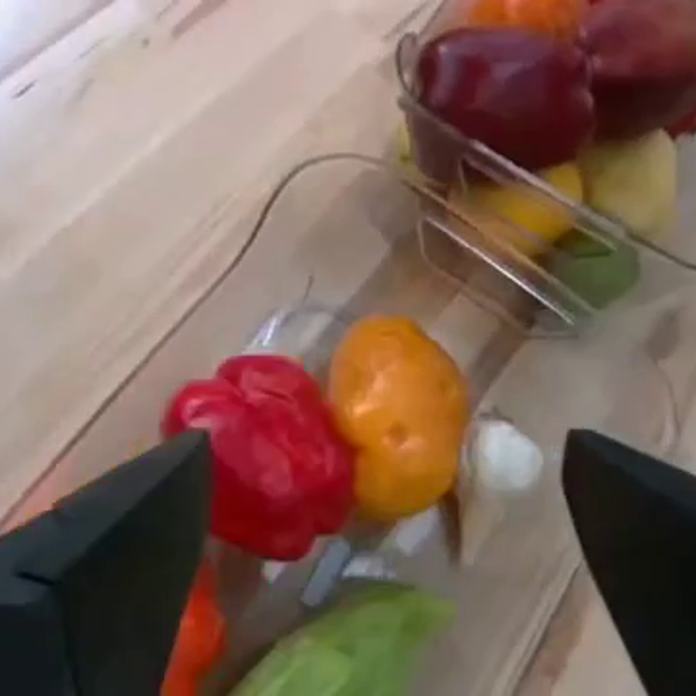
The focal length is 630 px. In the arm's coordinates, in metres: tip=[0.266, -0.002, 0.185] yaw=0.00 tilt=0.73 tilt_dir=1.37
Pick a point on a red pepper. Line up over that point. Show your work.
Red pepper: pixel (277, 455)
Going straight down, the gripper lands at: (307, 529)
Offset right in the image ≈ -0.013 m
Offset up in the image ≈ 0.025 m
Image right, in the arm's axes = (cos(yaw), sin(yaw)) = (cos(0.00), sin(0.00)) = (1.000, 0.000)
Image up, in the arm's axes = (-sin(yaw), cos(yaw)) = (0.000, 1.000)
Move = offset right × image right + offset up × image up = -0.013 × (1.000, 0.000) + 0.025 × (0.000, 1.000) = (-0.013, 0.025) m
Goal = tip + move = (0.266, -0.002) + (-0.013, 0.025) = (0.253, 0.023) m
Length of the move = √((-0.013)² + 0.025²) = 0.028 m
Lined up before moving (within 0.02 m)? 0.028 ≥ 0.02, so no
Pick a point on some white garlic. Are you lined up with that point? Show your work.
White garlic: pixel (501, 461)
Going straight down, the gripper lands at: (307, 529)
Offset right in the image ≈ 0.089 m
Offset up in the image ≈ 0.033 m
Image right, in the arm's axes = (cos(yaw), sin(yaw)) = (cos(0.00), sin(0.00)) = (1.000, 0.000)
Image up, in the arm's axes = (-sin(yaw), cos(yaw)) = (0.000, 1.000)
Move = offset right × image right + offset up × image up = 0.089 × (1.000, 0.000) + 0.033 × (0.000, 1.000) = (0.089, 0.033) m
Goal = tip + move = (0.266, -0.002) + (0.089, 0.033) = (0.355, 0.031) m
Length of the move = √(0.089² + 0.033²) = 0.095 m
Lined up (within 0.02 m)? 0.095 ≥ 0.02, so no
